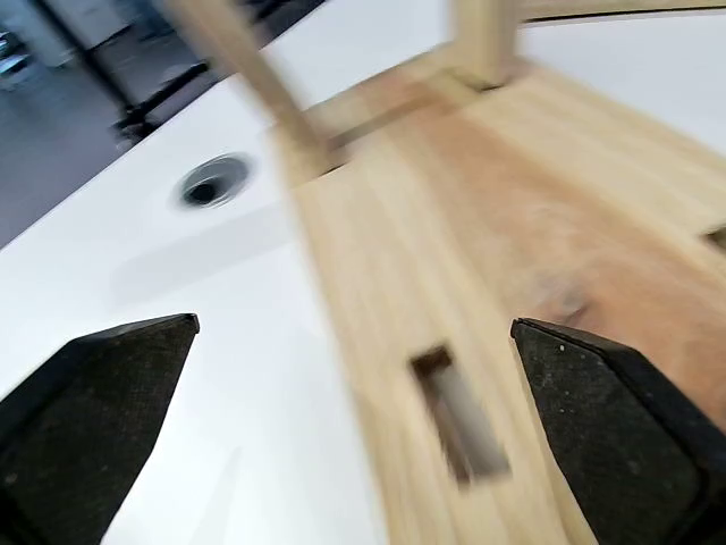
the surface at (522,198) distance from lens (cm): 13.5
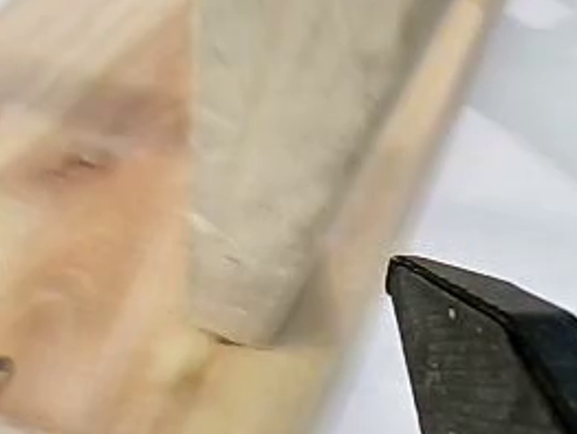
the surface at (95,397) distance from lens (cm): 13.5
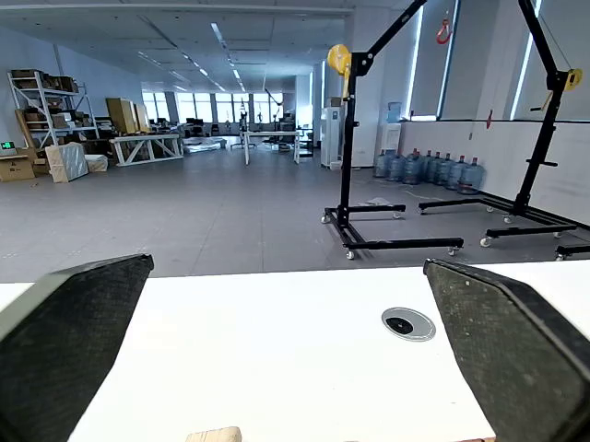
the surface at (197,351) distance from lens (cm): 30.2
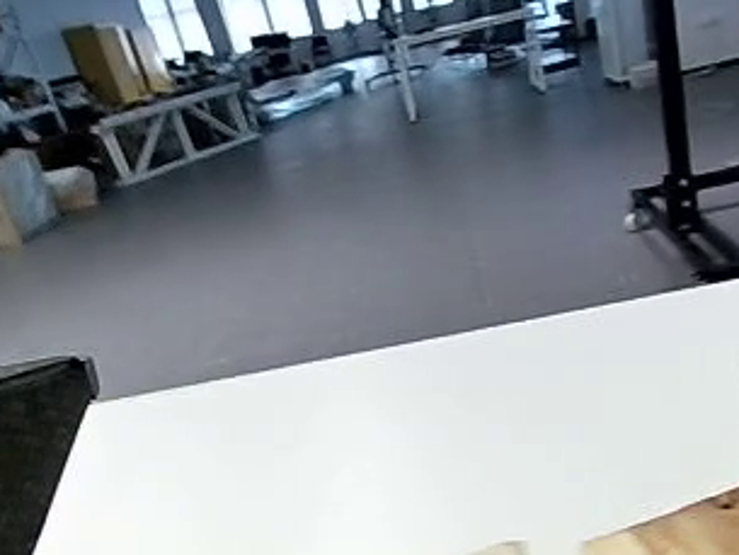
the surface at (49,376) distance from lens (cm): 9.2
